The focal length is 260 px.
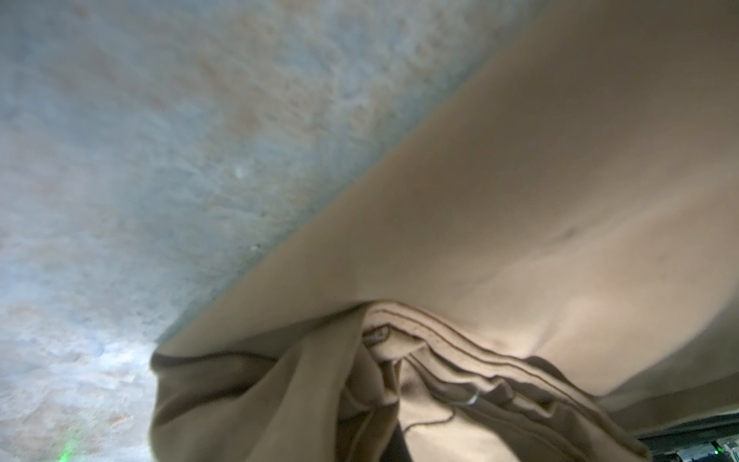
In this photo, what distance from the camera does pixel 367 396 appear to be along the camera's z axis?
7.1 cm

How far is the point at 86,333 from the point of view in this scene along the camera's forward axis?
0.070 m

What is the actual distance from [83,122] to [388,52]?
0.052m

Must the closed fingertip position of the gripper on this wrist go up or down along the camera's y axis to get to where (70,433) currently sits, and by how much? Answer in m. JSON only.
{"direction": "down", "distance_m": 0.020}

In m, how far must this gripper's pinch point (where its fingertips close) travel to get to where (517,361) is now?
0.059

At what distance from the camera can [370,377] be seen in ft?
0.241

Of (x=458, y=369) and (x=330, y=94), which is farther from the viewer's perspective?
(x=458, y=369)

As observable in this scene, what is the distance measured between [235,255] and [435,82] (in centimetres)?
5.5

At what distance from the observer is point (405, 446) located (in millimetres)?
61

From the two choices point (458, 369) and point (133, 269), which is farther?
point (458, 369)

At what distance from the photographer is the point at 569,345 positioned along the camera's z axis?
0.339 feet

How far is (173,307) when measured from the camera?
0.069 meters

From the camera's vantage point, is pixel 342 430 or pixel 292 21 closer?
pixel 292 21

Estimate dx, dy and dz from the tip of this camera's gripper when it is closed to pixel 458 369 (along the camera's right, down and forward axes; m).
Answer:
(0.035, -0.003, 0.001)

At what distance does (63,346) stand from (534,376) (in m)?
0.159

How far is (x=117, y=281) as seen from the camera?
0.202 ft

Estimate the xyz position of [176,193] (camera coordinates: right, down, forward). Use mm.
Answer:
(-38, -8, 52)

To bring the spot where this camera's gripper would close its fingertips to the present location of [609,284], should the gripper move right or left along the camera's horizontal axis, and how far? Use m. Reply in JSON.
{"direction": "right", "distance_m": 0.077}

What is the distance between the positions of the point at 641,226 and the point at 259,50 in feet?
0.327

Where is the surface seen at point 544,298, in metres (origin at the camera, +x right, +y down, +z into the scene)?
(0.057, 0.019, 0.083)

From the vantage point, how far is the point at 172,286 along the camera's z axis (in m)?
0.065

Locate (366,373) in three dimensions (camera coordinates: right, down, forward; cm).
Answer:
(0.0, 3.7, 7.3)

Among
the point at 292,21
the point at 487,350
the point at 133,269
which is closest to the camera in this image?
the point at 292,21

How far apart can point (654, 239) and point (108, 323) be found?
152 millimetres

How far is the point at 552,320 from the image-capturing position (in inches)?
3.58

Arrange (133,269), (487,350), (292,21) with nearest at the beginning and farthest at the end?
(292,21), (133,269), (487,350)
